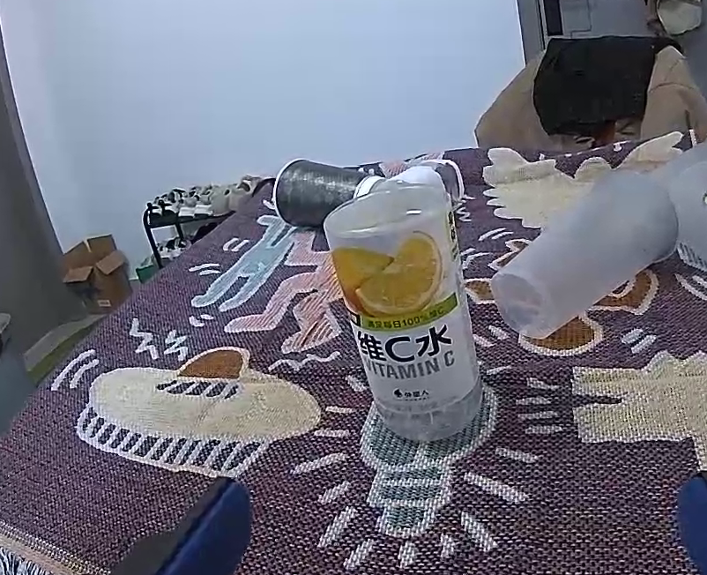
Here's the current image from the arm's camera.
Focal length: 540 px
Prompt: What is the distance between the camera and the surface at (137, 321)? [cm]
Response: 52.1 centimetres

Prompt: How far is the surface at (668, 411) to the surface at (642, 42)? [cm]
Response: 99.9 centimetres

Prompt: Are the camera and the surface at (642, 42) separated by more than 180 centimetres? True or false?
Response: False

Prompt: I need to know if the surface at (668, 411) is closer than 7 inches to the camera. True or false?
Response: False

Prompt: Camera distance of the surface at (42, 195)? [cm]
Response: 270.9 centimetres

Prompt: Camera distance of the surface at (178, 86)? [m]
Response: 2.187 metres

